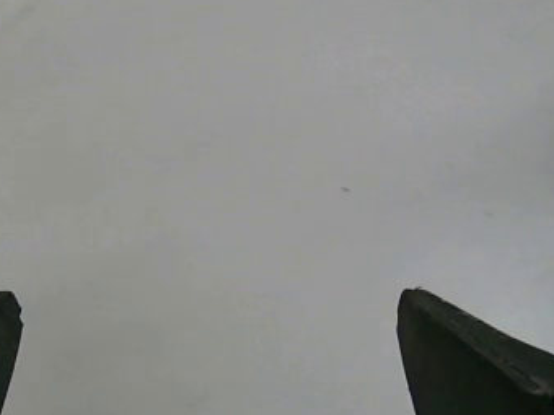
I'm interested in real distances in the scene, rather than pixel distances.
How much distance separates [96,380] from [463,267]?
0.804 ft

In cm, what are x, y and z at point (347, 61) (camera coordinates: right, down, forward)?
(5.3, -11.1, 49.6)

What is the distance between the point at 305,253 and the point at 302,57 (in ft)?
0.546

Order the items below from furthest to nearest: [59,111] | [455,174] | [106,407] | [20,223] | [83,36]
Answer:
1. [83,36]
2. [59,111]
3. [20,223]
4. [455,174]
5. [106,407]

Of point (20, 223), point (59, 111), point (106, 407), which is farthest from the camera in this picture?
point (59, 111)

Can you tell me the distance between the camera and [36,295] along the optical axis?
0.440 meters

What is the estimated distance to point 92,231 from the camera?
458 mm

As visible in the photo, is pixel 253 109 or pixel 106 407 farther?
pixel 253 109

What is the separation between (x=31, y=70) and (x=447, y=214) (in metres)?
0.368

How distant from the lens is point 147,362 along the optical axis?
40.6 cm

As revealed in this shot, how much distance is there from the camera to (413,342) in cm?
14.0

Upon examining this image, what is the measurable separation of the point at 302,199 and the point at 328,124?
64mm

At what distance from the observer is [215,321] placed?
412 millimetres

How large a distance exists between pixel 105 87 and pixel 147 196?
11.8 cm

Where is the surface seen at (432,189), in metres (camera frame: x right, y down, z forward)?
(0.103, -0.011, 0.434)

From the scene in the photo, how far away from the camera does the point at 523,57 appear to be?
473mm

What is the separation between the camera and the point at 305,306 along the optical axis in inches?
16.07

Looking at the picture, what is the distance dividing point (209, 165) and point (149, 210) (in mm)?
55

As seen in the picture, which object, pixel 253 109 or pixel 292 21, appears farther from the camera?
pixel 292 21

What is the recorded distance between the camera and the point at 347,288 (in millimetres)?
409

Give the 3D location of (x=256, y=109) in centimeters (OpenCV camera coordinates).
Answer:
(-1.6, -7.4, 48.7)

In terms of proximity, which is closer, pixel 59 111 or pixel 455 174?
pixel 455 174

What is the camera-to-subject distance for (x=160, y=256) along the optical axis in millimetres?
440
